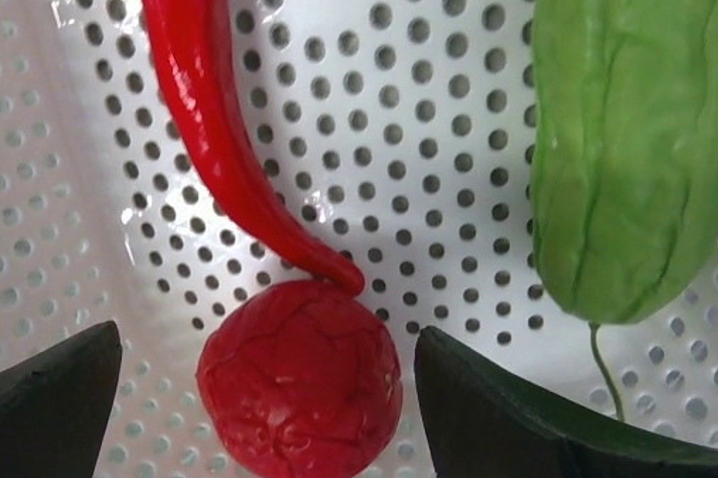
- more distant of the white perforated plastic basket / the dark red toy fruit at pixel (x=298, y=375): the white perforated plastic basket
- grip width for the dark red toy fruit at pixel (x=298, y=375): 6.0 cm
